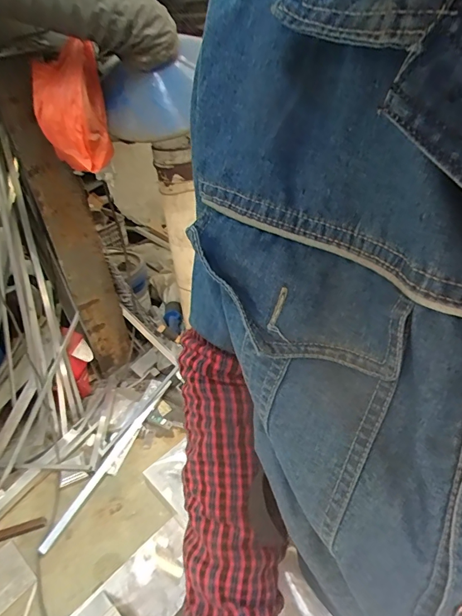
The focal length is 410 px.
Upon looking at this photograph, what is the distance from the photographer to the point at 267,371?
0.24 m

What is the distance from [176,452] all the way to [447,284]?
592 millimetres

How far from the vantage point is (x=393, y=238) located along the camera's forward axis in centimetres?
18.3

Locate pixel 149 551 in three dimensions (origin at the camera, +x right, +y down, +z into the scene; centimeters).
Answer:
(-11.7, 34.9, 59.3)

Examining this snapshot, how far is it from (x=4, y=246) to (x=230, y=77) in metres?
1.59

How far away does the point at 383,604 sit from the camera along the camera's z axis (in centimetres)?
19.6

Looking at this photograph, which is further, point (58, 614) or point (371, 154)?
point (58, 614)

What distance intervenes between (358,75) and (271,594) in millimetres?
401

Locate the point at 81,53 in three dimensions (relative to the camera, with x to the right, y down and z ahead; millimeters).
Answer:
(-416, -711, 1148)

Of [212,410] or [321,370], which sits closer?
[321,370]

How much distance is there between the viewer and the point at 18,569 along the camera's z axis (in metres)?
1.26

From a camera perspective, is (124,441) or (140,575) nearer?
(140,575)

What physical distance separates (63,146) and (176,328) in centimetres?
93.8

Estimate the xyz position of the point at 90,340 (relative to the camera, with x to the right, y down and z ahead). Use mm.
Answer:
(-578, 132, 1699)

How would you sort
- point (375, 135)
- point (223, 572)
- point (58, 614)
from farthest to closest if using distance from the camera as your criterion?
point (58, 614)
point (223, 572)
point (375, 135)

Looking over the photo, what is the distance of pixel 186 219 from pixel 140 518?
1.03 m

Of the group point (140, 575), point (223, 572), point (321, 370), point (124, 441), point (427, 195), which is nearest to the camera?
point (427, 195)

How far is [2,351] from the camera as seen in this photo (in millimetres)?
1647

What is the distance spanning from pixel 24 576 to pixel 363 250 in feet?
4.94

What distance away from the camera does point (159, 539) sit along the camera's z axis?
60.4 centimetres

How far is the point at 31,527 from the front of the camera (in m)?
1.34

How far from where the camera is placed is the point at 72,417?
5.622 ft

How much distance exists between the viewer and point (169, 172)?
137.5cm
